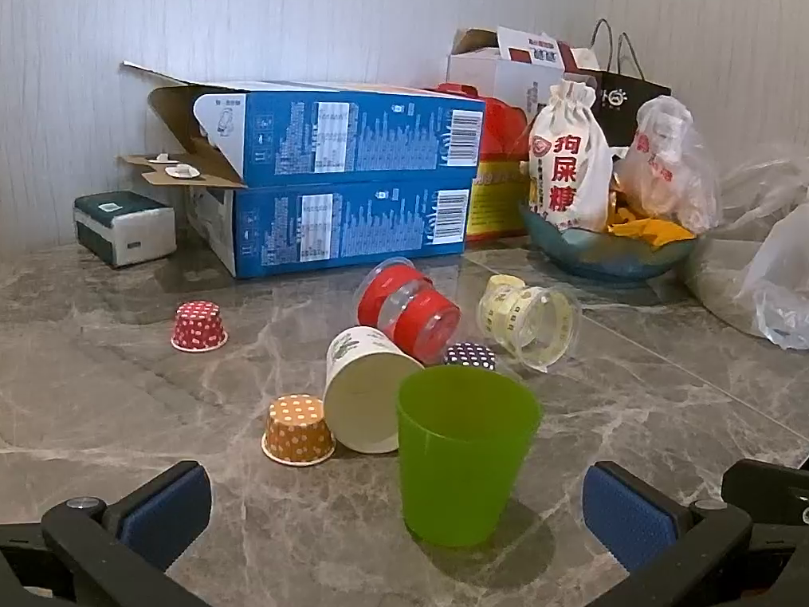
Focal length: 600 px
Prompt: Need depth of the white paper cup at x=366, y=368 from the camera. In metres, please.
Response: Around 0.370 metres.

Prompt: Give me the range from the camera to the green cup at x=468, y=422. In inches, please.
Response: Approximately 12.9 inches.

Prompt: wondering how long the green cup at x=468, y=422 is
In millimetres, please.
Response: About 99 millimetres.

